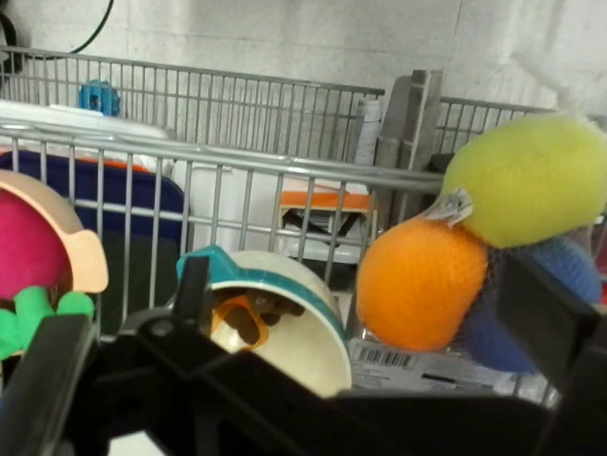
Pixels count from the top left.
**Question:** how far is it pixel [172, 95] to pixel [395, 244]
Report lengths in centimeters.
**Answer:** 80.0 cm.

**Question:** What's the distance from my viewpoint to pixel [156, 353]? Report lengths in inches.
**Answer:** 4.1 in.

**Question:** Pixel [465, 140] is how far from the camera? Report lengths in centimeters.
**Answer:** 96.2 cm.

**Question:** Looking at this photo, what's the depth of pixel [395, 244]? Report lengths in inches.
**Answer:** 12.1 in.

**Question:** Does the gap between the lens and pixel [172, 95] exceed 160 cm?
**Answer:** No.

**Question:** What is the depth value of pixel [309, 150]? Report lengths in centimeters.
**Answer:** 101.7 cm.

